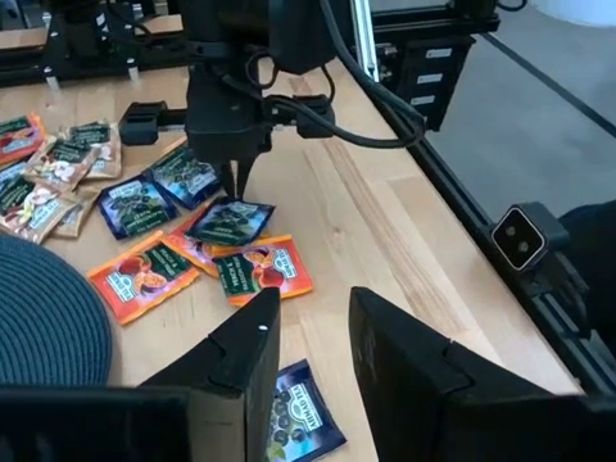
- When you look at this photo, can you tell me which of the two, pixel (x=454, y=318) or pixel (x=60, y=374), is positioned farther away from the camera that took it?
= pixel (x=454, y=318)
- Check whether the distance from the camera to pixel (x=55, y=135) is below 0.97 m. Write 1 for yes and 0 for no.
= 1
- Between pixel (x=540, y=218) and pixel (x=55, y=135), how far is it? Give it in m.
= 0.482
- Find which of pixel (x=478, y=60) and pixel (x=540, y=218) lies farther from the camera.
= pixel (x=478, y=60)
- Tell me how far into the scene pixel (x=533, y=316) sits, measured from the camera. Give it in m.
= 0.363
